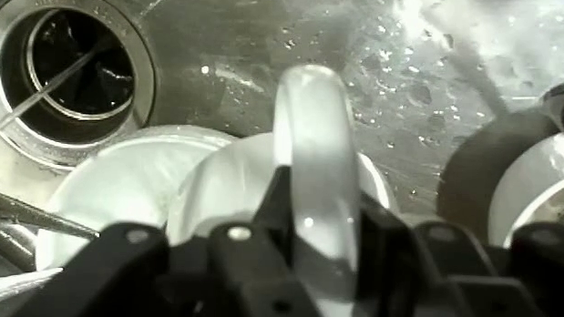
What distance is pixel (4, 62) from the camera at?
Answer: Around 15.8 inches
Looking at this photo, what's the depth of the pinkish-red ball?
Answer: No pinkish-red ball in view, so I can't say.
